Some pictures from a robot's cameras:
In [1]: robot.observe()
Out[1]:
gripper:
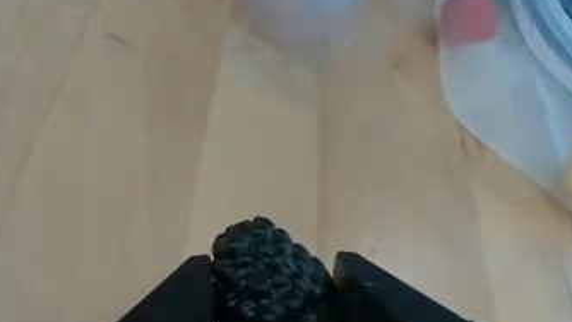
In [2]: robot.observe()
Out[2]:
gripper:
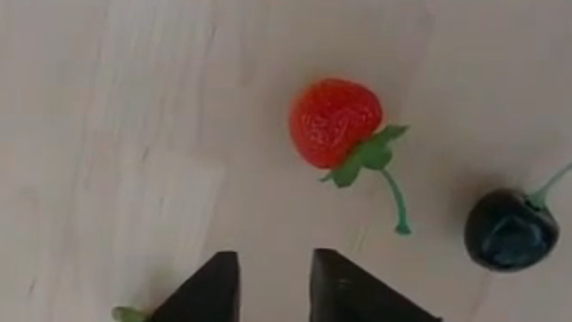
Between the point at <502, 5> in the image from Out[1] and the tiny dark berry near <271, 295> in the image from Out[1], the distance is 0.234 m.
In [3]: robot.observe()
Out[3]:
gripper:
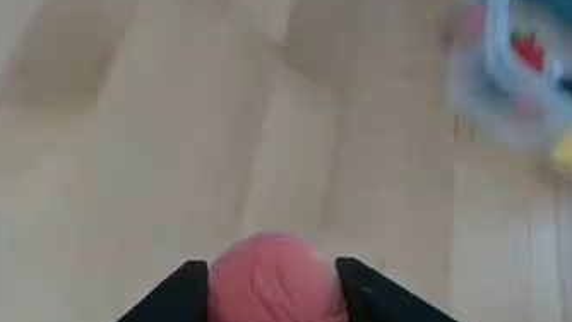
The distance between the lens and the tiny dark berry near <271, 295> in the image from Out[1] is 0.093 m.
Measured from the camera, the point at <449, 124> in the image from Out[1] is 0.295 m away.
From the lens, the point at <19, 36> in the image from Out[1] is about 0.146 m away.
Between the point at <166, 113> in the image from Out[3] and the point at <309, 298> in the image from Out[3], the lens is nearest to the point at <309, 298> in the image from Out[3].
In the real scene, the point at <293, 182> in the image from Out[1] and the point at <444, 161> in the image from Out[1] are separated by 0.108 m, point to point.
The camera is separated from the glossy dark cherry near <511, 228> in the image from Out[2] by 0.165 m.
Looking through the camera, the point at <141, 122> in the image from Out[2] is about 0.169 m away.
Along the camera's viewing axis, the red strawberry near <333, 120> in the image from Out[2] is 0.160 m out.
